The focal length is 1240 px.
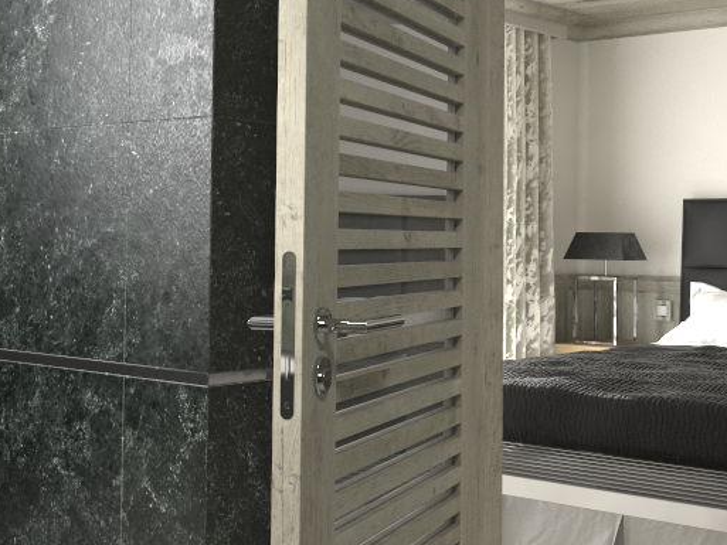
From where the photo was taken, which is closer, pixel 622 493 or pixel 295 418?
pixel 295 418

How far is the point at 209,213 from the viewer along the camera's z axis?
2663mm

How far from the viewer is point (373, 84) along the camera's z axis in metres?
2.32

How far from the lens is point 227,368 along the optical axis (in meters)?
2.71

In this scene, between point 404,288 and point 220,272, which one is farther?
point 220,272

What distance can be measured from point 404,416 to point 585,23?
595 centimetres

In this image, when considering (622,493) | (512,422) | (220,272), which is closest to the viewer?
(220,272)

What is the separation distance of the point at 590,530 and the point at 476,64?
8.09 ft

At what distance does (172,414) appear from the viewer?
108 inches

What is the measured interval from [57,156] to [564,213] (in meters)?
5.46

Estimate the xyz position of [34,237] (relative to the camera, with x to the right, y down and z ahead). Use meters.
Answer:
(-0.81, -0.09, 3.09)

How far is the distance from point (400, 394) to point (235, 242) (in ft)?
1.69

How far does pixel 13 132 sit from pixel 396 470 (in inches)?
55.5

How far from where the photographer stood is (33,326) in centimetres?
310

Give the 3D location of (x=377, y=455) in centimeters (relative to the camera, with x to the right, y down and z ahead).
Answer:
(3, 34, 233)

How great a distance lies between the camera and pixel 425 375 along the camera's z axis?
2642 millimetres

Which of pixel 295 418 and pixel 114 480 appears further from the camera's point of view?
pixel 114 480

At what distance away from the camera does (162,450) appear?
277 cm

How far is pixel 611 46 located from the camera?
8.00m

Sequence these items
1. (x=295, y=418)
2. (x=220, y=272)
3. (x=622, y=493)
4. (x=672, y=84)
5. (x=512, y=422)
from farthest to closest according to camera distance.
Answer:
(x=672, y=84)
(x=512, y=422)
(x=622, y=493)
(x=220, y=272)
(x=295, y=418)

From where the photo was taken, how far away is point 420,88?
8.27 ft

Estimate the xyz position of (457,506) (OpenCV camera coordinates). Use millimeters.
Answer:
(209, 518, 2795)

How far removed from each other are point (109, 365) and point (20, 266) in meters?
0.43
